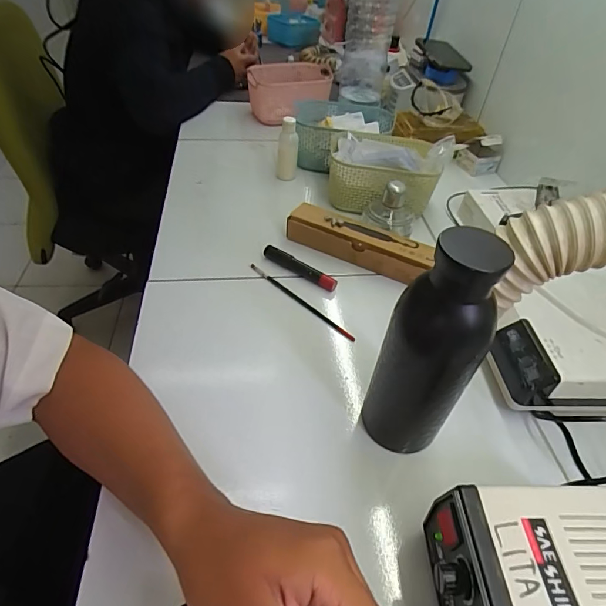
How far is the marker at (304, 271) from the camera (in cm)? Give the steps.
Opposite edges: (264, 249), (336, 288)
Physical size across the view ≈ 10.6 cm
Size in the image = √((336 - 264)² + (288 - 249)²) = 82 px
Focal length ≈ 410 px
Distance from the camera = focal length · physical size / size in the image = 410 · 10.6 / 82 = 53.0 cm
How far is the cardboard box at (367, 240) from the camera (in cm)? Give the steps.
Opposite edges: (287, 218), (430, 268)
Physical size across the view ≈ 20.6 cm
Size in the image = √((430 - 287)² + (268 - 218)²) = 151 px
Distance from the camera = focal length · physical size / size in the image = 410 · 20.6 / 151 = 55.9 cm
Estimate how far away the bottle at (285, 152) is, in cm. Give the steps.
Opposite edges: (290, 116), (285, 181)
Physical size across the view ≈ 10.8 cm
Size in the image = √((290 - 285)² + (181 - 116)²) = 65 px
Distance from the camera = focal length · physical size / size in the image = 410 · 10.8 / 65 = 68.1 cm
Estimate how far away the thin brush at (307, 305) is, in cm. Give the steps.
Opposite edges: (250, 265), (355, 341)
Physical size across the view ≈ 16.0 cm
Size in the image = √((355 - 250)² + (341 - 265)²) = 130 px
Distance from the camera = focal length · physical size / size in the image = 410 · 16.0 / 130 = 50.5 cm
